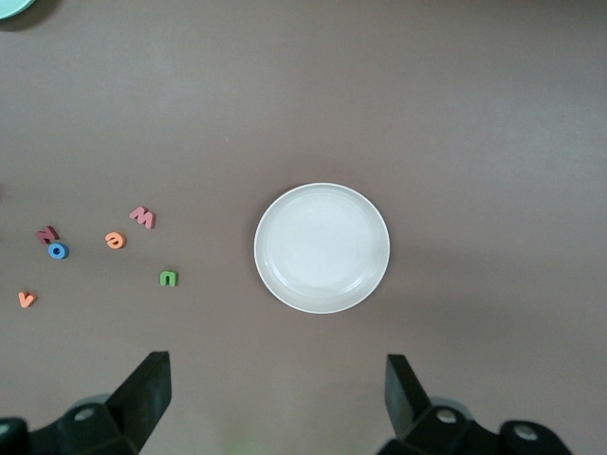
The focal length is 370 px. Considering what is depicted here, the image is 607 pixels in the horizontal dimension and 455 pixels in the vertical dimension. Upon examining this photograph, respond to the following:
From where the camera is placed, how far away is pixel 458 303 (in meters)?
0.57

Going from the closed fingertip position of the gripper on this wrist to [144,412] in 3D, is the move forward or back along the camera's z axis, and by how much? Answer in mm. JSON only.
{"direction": "back", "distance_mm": 38}

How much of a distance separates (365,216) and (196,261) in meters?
0.27

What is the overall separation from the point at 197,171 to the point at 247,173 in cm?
7.3

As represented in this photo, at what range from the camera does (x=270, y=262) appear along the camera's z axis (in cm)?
55.7

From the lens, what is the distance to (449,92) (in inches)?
20.14

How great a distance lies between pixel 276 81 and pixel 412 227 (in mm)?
289

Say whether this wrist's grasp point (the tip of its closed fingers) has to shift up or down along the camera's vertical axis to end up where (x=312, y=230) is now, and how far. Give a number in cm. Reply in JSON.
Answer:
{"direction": "up", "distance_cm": 5.7}

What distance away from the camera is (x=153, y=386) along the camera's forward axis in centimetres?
13.3

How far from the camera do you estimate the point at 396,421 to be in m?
0.13

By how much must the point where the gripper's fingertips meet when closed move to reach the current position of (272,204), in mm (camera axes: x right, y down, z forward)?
(-36, -95, 359)

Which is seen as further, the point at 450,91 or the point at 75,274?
the point at 75,274

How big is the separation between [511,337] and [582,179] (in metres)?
0.26

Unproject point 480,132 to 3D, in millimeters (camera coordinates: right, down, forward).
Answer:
(250, -139, 522)

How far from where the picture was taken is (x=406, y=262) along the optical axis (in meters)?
0.56

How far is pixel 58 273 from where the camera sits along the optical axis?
0.58 m

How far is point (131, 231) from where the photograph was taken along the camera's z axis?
560 mm

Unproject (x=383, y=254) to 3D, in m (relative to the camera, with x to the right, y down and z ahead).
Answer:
(0.114, 0.038, 0.541)

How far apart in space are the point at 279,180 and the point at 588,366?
1.912 ft

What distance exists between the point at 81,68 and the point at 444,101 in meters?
0.51

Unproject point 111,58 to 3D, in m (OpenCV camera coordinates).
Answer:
(-0.272, -0.239, 0.509)

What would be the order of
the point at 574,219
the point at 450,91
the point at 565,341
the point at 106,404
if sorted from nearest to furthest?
the point at 106,404 → the point at 450,91 → the point at 574,219 → the point at 565,341

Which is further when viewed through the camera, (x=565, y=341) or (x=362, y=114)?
(x=565, y=341)

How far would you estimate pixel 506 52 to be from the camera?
0.50 m

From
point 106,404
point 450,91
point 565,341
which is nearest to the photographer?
point 106,404

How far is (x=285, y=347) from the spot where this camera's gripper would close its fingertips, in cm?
45.3
